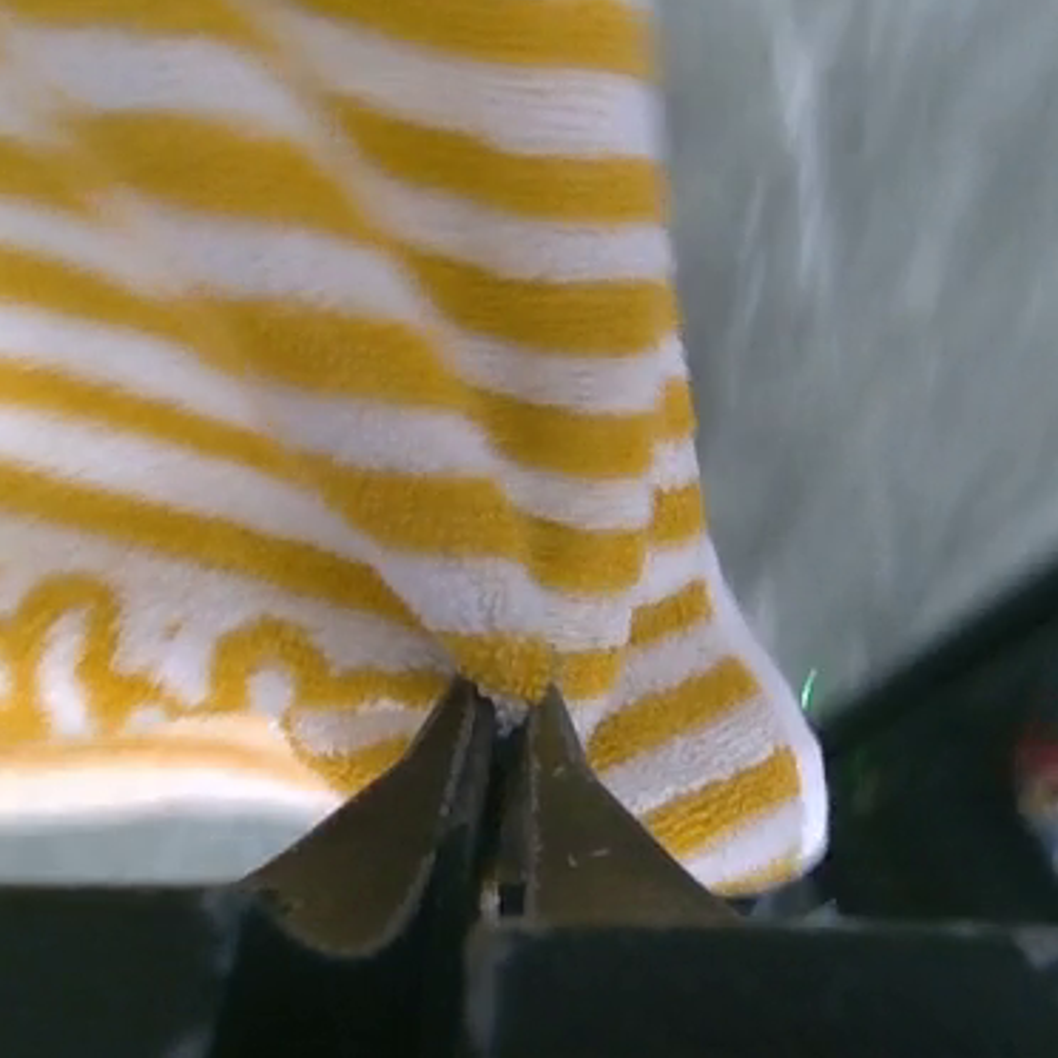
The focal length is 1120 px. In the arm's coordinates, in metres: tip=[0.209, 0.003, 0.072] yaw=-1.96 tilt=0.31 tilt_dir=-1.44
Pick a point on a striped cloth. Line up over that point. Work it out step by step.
Striped cloth: pixel (166, 308)
Spot straight below the gripper: (497, 645)
Gap right in the image ≈ -0.038 m
Gap up in the image ≈ 0.034 m
Image right, in the arm's axes = (cos(yaw), sin(yaw)) = (cos(-1.96), sin(-1.96)) = (-0.379, -0.925)
Image up, in the arm's axes = (-sin(yaw), cos(yaw)) = (0.925, -0.379)
Move = gap right × image right + gap up × image up = -0.038 × (-0.379, -0.925) + 0.034 × (0.925, -0.379) = (0.046, 0.022) m
New position = tip + move = (0.209, 0.003) + (0.046, 0.022) = (0.255, 0.025) m
Length of the move = √(0.046² + 0.022²) = 0.051 m
Lined up before the move (within 0.02 m)? 0.051 ≥ 0.02, so no
